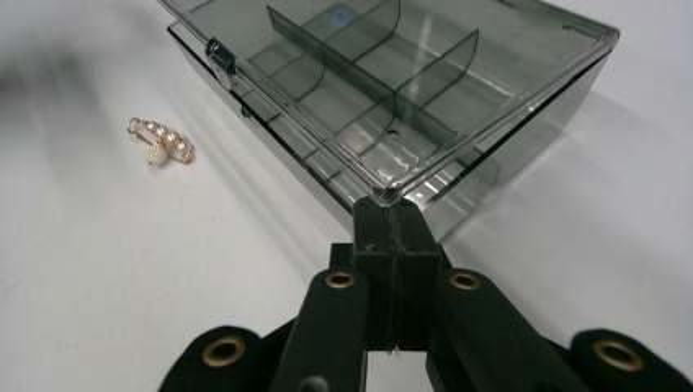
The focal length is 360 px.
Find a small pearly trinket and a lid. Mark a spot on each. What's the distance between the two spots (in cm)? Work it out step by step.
Small pearly trinket: at (169, 146), depth ~ 20.5 cm
Lid: at (397, 77), depth ~ 20.8 cm
Offset in the image plane ~ 13.9 cm
Depth offset = 20.8 - 20.5 = 0.3 cm
Total distance = sqrt(offset in the image plane**2 + depth offset**2) = sqrt(13.9**2 + 0.3**2) = 13.9 cm
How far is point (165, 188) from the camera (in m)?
0.198
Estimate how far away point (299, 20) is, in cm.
24.7
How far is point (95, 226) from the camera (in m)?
0.193
